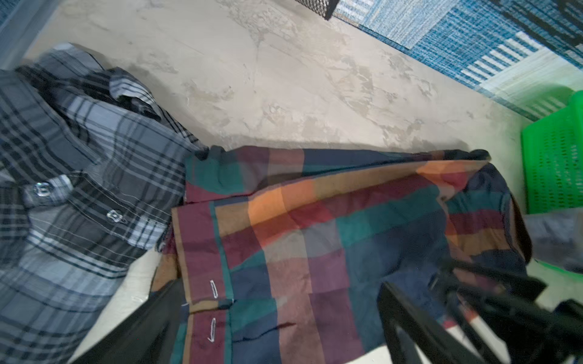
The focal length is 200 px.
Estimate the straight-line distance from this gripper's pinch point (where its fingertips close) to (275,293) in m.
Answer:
0.166

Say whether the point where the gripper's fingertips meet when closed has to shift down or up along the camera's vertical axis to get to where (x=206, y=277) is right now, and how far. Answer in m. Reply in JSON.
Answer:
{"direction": "down", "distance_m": 0.052}

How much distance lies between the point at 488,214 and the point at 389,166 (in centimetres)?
24.4

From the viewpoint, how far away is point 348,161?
318mm

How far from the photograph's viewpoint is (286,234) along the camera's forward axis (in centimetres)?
25.1

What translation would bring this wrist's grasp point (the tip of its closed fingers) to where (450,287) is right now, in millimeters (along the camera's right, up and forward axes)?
(143, -36, 75)

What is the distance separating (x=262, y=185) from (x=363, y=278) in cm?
17.0

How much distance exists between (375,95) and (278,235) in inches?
12.28

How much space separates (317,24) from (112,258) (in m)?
0.452

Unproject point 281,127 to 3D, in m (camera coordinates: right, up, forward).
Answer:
(0.003, 0.071, 0.319)

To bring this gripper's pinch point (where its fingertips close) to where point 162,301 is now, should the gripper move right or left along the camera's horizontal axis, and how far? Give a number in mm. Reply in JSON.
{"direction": "left", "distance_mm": 45}

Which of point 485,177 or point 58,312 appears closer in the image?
point 58,312

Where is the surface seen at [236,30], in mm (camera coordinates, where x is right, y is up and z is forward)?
(-70, 222, 331)

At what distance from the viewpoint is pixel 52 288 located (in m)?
0.172

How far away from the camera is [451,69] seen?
0.480 meters

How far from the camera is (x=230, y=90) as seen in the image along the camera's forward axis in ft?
1.005

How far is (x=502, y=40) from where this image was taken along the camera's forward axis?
16.00 inches

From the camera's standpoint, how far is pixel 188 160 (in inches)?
8.52

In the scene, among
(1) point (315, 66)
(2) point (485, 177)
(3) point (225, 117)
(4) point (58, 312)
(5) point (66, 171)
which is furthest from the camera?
(2) point (485, 177)

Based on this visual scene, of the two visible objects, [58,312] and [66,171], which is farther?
[66,171]

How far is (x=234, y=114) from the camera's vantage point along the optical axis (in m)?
0.301

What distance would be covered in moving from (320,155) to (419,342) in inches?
9.75

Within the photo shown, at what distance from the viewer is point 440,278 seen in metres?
0.176

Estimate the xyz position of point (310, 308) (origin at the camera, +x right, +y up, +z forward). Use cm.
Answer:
(3.8, -15.3, 25.0)

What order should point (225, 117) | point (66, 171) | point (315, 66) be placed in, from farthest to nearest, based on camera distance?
1. point (315, 66)
2. point (225, 117)
3. point (66, 171)

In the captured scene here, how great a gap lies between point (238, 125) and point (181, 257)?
177mm
